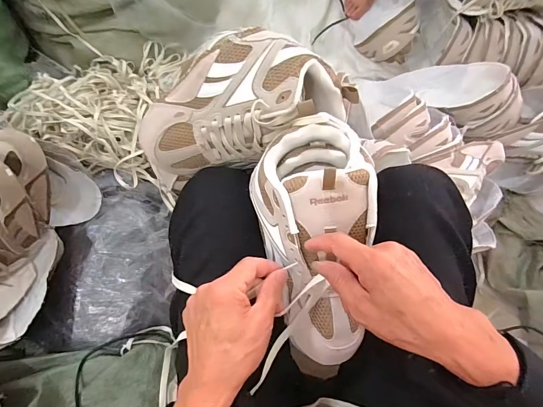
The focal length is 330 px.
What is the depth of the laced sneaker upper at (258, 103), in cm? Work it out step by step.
Edge pixels: (154, 174), (345, 76)
True size ≈ 25.6 cm
Size in the image = √((345 − 154)² + (174 − 76)²) = 215 px
Depth = focal length × true size / size in the image = 330 × 25.6 / 215 = 39.3 cm
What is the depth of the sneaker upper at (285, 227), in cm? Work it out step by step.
Edge pixels: (293, 124), (356, 350)
True size ≈ 23.2 cm
Size in the image = √((356 − 293)² + (350 − 124)²) = 235 px
Depth = focal length × true size / size in the image = 330 × 23.2 / 235 = 32.6 cm
